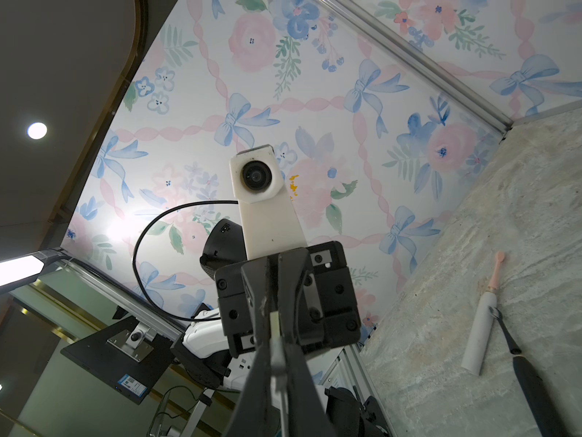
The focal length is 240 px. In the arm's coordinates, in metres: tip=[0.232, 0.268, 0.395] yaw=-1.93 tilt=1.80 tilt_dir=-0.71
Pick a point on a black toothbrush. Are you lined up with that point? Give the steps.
Black toothbrush: at (550, 425)
Spot straight below the gripper: (284, 358)
Gap right in the image ≈ 0.026 m
Gap up in the image ≈ 0.182 m, after correcting for the viewing angle (in raw pixels, the point is below the landing spot)
Image right, in the arm's axes = (cos(yaw), sin(yaw)) = (cos(-1.93), sin(-1.93)) = (-0.352, -0.936)
Image up, in the arm's axes = (-sin(yaw), cos(yaw)) = (0.936, -0.352)
Move = gap right × image right + gap up × image up = 0.026 × (-0.352, -0.936) + 0.182 × (0.936, -0.352) = (0.161, -0.088) m
Goal = tip + move = (0.232, 0.268) + (0.161, -0.088) = (0.393, 0.180) m
Length of the move = √(0.161² + (-0.088)²) = 0.183 m
Lined up (within 0.02 m)? 0.183 ≥ 0.02, so no
